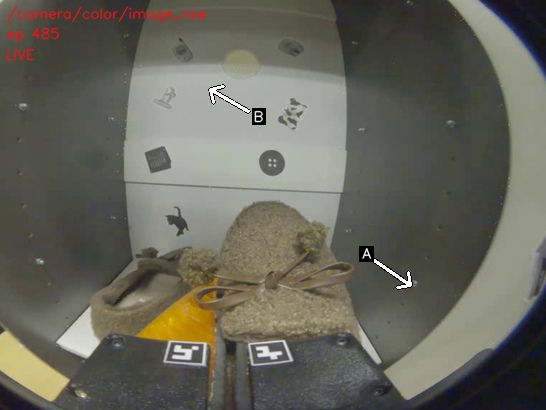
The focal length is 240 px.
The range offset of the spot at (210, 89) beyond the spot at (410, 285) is 11.0cm.
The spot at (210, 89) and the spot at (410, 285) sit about 38.5cm from each other.
